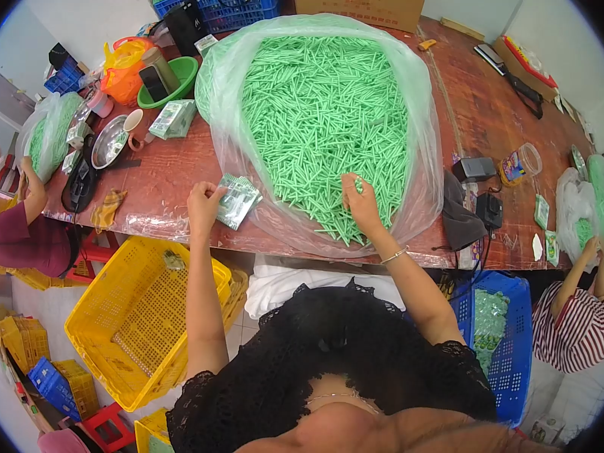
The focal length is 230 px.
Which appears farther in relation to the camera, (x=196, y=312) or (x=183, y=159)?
(x=183, y=159)

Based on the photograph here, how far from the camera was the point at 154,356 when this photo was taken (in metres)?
0.701

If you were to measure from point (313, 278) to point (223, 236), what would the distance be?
249 mm

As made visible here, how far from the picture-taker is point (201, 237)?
41.7 centimetres

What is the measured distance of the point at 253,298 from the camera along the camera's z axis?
580 mm

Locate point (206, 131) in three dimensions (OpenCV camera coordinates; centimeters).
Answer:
(-27.0, -26.9, 57.7)

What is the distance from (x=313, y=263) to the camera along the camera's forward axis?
2.101 ft

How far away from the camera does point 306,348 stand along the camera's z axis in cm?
25.5

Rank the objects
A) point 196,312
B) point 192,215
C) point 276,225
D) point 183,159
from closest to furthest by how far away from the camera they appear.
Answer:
point 196,312 < point 192,215 < point 276,225 < point 183,159

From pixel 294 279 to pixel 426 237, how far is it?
0.345m

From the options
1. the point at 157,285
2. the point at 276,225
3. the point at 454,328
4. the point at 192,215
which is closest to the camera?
the point at 454,328

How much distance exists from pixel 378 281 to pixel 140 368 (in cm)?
98.7

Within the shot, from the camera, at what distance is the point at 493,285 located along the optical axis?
658 mm

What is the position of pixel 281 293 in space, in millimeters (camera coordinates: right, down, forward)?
(-50, 168, 561)

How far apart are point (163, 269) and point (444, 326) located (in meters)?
1.054

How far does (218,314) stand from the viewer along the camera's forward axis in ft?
1.345

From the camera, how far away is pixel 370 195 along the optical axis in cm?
41.6

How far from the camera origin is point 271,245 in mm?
498

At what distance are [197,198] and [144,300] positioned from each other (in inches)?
28.86

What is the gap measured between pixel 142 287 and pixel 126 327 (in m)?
0.215

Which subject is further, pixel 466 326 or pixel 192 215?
pixel 466 326

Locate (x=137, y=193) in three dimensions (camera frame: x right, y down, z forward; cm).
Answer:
(-48.4, -9.9, 55.3)

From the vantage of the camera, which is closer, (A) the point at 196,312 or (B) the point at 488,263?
(A) the point at 196,312
